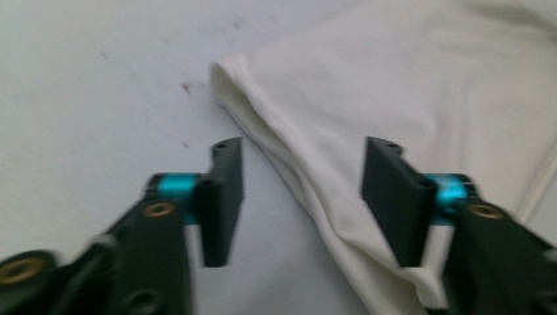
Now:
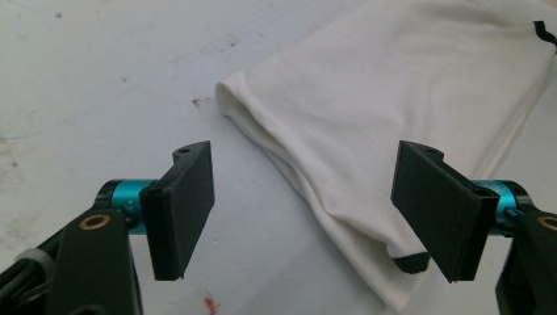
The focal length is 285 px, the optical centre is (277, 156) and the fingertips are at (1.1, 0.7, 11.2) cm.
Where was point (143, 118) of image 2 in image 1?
[120, 101]
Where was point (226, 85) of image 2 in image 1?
[223, 68]
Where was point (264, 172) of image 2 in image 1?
[261, 177]
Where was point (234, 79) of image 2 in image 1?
[233, 62]
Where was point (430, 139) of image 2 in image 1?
[466, 150]
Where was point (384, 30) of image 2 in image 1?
[412, 23]
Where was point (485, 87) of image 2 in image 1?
[529, 94]
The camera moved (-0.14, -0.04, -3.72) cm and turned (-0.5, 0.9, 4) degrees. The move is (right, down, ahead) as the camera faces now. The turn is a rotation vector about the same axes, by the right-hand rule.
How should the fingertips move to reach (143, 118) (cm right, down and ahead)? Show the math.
In image 1: (120, 101)
Lens distortion: small
Without the rotation = (120, 101) rotated by (0.5, -0.9, -4) degrees = (110, 109)
Parallax in x = 110 - 143 = -33 px
Pixels from centre = 110 - 277 = -167 px
Depth = (focal length * move right - pixels from centre * move ahead) / parallax = (285 * (-0.14) - (-167) * (-3.72)) / (-33) = (-39.9 - 621.24) / (-33) = -661.14 / (-33) = 20.0 cm
Right of the camera = (x - centre x) * depth / focal length = (143 - 277) * 20.0 / 285 = -9.4 cm
Down from the camera = (y - centre y) * depth / focal length = (118 - 156) * 20.0 / 285 = -2.7 cm
Offset = (right, down, depth) - fingertips = (-9.4, -2.7, 20.0) - (1.1, 0.7, 11.2) = (-10.5, -3.4, 8.8) cm
Would closing now pinch that exact spot? no
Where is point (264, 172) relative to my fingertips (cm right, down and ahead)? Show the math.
In image 1: (261, 177)
Lens distortion: small
Without the rotation = (261, 177) rotated by (0.5, -0.9, -4) degrees = (258, 176)
Parallax in x = 258 - 264 = -6 px, too small to triangulate
Estimated depth: about 18.4 cm
Right of the camera = (x - centre x) * depth / focal length = (264 - 277) * 18.4 / 285 = -0.8 cm
Down from the camera = (y - centre y) * depth / focal length = (172 - 156) * 18.4 / 285 = 1.0 cm
Offset = (right, down, depth) - fingertips = (-0.8, 1.0, 18.4) - (1.1, 0.7, 11.2) = (-1.9, 0.3, 7.2) cm
Would closing now pinch that exact spot? no
